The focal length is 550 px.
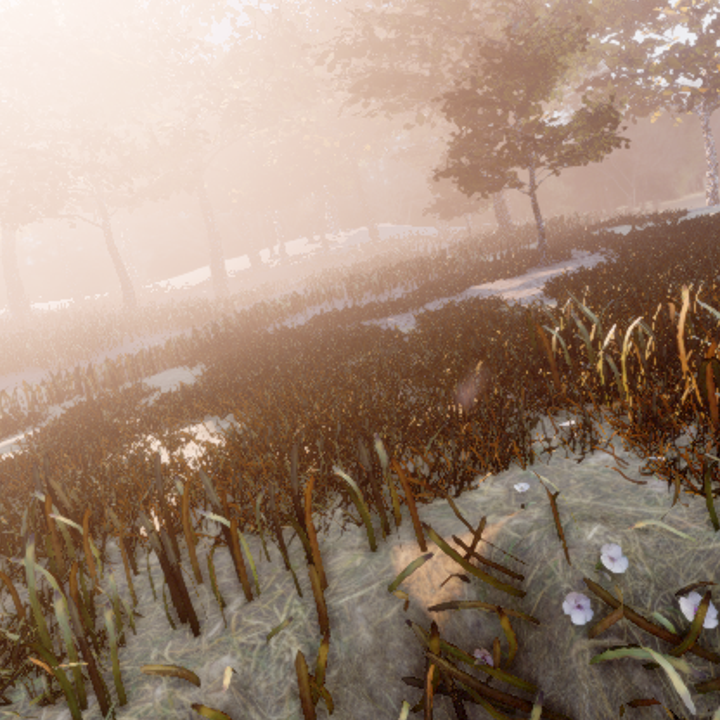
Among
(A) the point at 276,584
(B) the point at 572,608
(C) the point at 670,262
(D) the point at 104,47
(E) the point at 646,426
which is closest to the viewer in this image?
(B) the point at 572,608

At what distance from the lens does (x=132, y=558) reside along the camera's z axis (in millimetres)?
6171

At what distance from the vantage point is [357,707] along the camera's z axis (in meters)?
4.53

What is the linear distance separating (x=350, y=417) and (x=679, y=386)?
4401 mm

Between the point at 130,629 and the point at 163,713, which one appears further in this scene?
the point at 130,629

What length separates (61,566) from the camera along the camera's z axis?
21.4ft

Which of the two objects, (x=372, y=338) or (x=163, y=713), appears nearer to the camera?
(x=163, y=713)

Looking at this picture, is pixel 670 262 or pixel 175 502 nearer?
pixel 175 502

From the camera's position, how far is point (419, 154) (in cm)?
5448

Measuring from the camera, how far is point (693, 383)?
6124 mm

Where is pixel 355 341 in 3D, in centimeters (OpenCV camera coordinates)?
(-10, -55, 1432)

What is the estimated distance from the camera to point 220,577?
5733 millimetres

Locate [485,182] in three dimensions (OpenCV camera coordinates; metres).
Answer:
(5.47, -7.79, 23.10)

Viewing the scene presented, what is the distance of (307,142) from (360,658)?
59386 millimetres

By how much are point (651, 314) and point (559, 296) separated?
460 cm

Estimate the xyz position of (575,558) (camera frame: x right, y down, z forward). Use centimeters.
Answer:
(167, 149, 449)

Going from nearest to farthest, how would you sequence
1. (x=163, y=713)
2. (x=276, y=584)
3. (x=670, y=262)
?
1. (x=163, y=713)
2. (x=276, y=584)
3. (x=670, y=262)

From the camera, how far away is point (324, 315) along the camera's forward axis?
2266 centimetres

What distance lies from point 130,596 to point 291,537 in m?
1.63

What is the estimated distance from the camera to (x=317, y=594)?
4107mm

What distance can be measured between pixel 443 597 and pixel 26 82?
4505 cm

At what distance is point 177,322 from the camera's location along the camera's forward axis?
38.9 m

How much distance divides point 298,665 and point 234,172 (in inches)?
2677
